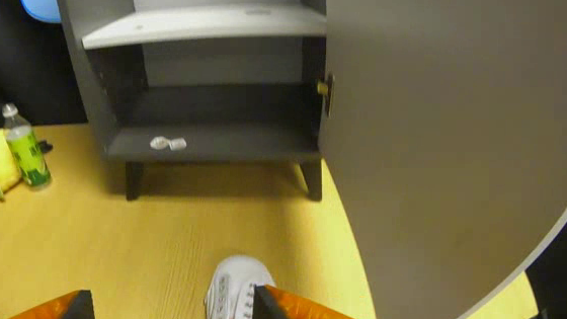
does the camera sit more than 16 cm from the spot at x=378, y=37
Answer yes or no.
Answer: Yes
In terms of depth, which comes first from the camera: the spot at x=55, y=62 or the spot at x=44, y=289?
Answer: spot at x=44, y=289
Estimate how far the spot at x=55, y=62 lies from the spot at x=268, y=217 in the physical scene. Use centimetres.
Answer: 71.5
Does the spot at x=268, y=217 appear deeper in the image than the spot at x=144, y=292? Answer yes or no.
Answer: Yes
Please determine how far apart the spot at x=239, y=206 and the spot at x=150, y=63 are. Use centimetres.
Answer: 40.9
What distance separates the spot at x=44, y=289 from the spot at x=144, y=292? Use centimetres.
Answer: 16.2
depth of the spot at x=150, y=63
Use centimetres.
Answer: 66.4
